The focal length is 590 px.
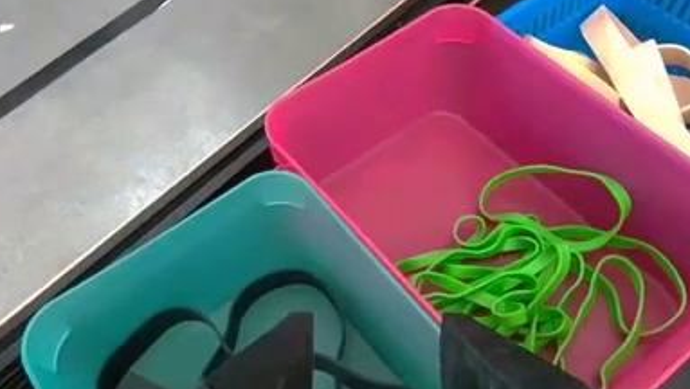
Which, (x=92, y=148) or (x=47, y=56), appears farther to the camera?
(x=47, y=56)

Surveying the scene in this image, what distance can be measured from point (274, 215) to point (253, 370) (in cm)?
18.2

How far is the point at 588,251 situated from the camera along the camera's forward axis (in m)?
0.279

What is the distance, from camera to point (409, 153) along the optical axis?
0.327 metres

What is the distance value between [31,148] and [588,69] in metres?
1.407

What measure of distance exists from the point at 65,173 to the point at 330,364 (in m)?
1.292

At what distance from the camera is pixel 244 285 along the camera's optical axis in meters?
0.272

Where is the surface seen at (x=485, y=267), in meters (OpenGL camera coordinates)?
(0.065, -0.035, -0.274)

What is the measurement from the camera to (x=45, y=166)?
53.79 inches

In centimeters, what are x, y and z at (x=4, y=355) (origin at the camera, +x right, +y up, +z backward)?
(-15.6, -7.3, -25.3)

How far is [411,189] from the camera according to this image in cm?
31.3

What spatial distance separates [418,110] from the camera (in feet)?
1.095

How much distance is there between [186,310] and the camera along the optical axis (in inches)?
10.09

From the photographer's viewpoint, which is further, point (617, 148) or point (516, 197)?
point (516, 197)

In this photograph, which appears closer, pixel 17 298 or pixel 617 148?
pixel 617 148

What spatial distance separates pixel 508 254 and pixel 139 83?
1405 mm

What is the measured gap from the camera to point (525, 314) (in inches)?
9.79

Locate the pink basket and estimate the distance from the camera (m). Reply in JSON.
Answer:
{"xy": [534, 78], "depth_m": 0.283}

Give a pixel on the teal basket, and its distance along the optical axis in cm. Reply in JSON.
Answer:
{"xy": [85, 346], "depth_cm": 23.1}
